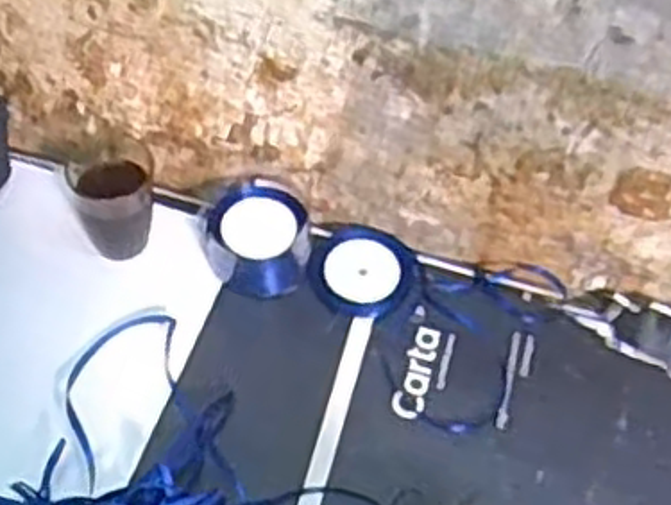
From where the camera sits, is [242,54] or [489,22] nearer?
[489,22]

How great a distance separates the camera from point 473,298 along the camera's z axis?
0.87 meters

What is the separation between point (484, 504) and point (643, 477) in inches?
4.78

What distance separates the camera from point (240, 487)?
0.74 metres

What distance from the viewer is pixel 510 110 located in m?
0.77

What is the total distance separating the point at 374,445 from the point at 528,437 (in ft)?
0.38

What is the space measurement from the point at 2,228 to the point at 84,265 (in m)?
0.08

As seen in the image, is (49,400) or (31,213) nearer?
(49,400)

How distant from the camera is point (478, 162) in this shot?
81.6cm

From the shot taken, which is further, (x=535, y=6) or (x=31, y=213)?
(x=31, y=213)

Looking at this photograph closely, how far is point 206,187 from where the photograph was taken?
0.92 meters

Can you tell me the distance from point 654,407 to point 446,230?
21.0 centimetres

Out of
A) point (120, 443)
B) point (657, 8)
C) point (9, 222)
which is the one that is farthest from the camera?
point (9, 222)

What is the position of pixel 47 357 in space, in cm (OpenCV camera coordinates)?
(-22.0, 8.0, 80.2)

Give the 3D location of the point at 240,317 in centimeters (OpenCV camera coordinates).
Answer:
(-7.6, 5.2, 84.8)

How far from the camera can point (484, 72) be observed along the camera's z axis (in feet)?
2.45

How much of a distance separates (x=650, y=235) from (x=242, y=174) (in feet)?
1.07

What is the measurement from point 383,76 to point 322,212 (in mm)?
167

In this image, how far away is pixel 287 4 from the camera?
75.0 centimetres

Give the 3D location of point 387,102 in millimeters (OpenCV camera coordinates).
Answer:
(38, -110, 792)

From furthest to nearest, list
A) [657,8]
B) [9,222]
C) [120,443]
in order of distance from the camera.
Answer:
1. [9,222]
2. [120,443]
3. [657,8]

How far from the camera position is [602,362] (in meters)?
0.86

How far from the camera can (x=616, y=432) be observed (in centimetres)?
81.9
